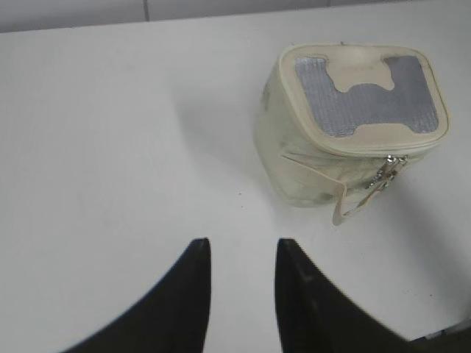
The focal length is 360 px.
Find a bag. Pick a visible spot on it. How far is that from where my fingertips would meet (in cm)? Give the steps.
Where the fingertips would meet: at (243, 271), depth ≈ 12.0 cm
Bag: at (294, 162), depth ≈ 40.5 cm
Forward = object depth − fingertip depth = 40.5 − 12.0 = 28.5 cm
Right of the fingertips ≈ 6.4 cm
Down from the fingertips ≈ -3.7 cm
Total distance = √(forward² + right² + down²) = √(28.5² + 6.4² + (-3.7)²) = 29.4 cm
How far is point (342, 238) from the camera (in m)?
0.45
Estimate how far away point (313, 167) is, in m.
0.39
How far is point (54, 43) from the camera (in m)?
0.58
